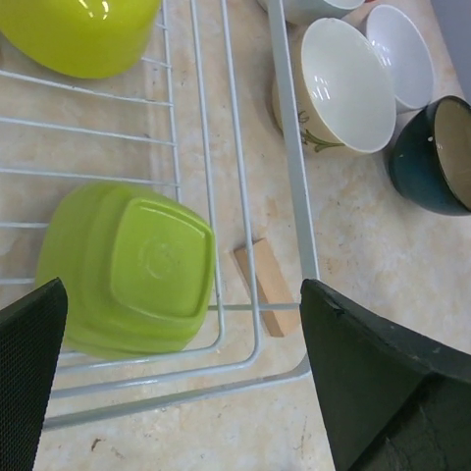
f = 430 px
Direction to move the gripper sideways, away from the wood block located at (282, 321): left.
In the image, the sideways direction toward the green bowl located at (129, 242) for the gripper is left.
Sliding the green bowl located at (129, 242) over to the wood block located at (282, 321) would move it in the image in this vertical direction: down.
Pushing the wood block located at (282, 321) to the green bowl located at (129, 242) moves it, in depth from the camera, closer
